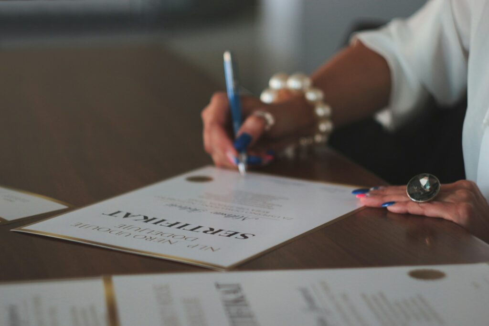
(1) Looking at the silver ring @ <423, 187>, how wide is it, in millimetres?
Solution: It measures about 31 millimetres.
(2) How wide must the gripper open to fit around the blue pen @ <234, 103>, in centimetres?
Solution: Looks like 1.2 centimetres.
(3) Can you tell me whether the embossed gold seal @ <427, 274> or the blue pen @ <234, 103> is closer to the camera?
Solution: It looks like the embossed gold seal is nearer.
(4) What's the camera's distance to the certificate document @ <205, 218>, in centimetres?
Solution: About 78.8 centimetres.
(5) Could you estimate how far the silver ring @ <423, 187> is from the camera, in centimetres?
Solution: Close to 80.1 centimetres.
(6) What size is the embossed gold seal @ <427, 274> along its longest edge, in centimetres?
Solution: That's around 3.0 centimetres.
